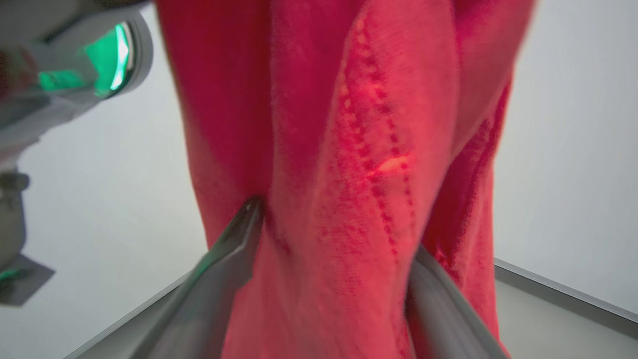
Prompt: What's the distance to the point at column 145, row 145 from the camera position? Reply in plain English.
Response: The depth of the point at column 145, row 145 is 465 millimeters.

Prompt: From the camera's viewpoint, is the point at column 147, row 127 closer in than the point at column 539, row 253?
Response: yes

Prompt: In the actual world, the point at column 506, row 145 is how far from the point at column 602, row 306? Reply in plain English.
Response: The actual distance between the point at column 506, row 145 and the point at column 602, row 306 is close to 378 millimeters.

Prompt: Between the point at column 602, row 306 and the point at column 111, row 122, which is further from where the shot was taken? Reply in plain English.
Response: Of the point at column 111, row 122 and the point at column 602, row 306, the one sitting further away is the point at column 602, row 306.

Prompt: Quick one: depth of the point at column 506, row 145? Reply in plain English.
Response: The depth of the point at column 506, row 145 is 525 millimeters.

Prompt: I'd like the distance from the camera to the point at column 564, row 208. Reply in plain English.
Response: Seen from the camera, the point at column 564, row 208 lies at a depth of 510 millimeters.

